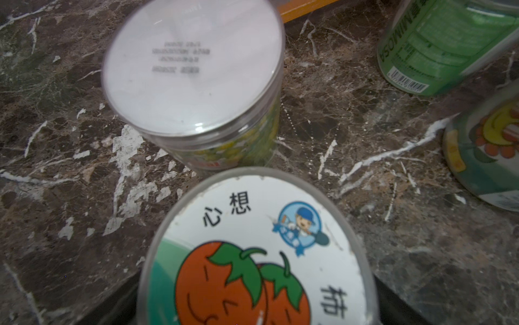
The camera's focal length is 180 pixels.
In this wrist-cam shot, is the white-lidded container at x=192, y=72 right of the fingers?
Nope.
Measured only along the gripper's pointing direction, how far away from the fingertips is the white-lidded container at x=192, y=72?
2.3 cm.
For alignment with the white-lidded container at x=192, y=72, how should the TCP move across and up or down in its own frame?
Left by 2.6 cm; up by 8.5 cm.
